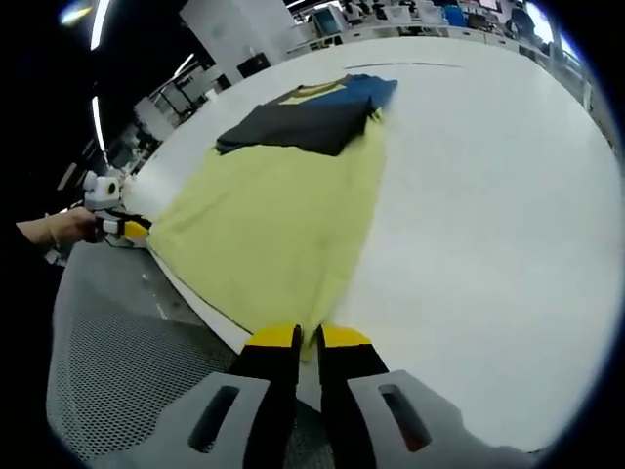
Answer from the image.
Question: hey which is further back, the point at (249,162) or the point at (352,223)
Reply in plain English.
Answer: I'd go with the point at (249,162).

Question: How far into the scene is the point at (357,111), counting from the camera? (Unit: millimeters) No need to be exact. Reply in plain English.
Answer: Its depth is about 203 mm.

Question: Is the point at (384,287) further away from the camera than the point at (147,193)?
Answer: nope

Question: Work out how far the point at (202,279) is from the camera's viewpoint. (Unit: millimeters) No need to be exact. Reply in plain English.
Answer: The camera is 187 mm from the point at (202,279).

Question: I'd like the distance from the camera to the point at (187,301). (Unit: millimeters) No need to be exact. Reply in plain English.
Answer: Depth: 189 mm.

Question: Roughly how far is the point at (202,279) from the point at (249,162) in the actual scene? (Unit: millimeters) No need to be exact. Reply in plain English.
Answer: Roughly 170 mm in a straight line.

